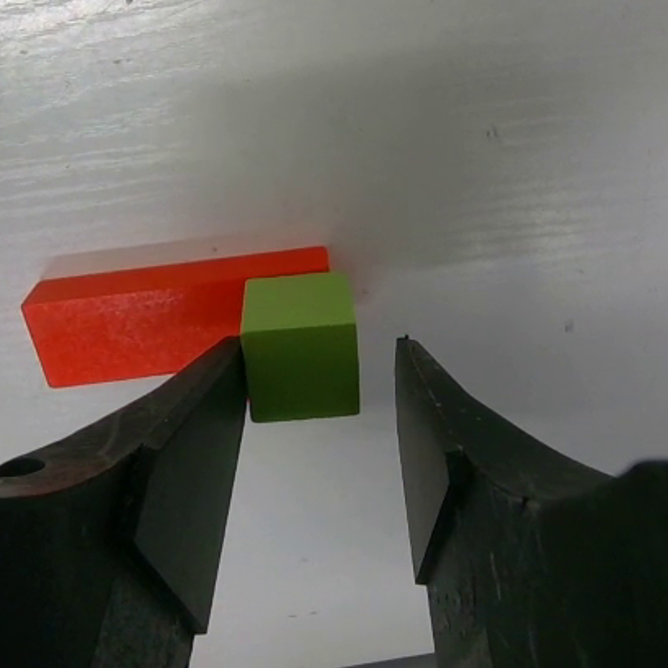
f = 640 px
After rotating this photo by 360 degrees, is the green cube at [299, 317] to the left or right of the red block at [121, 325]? right
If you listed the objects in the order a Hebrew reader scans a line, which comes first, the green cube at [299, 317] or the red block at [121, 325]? the green cube
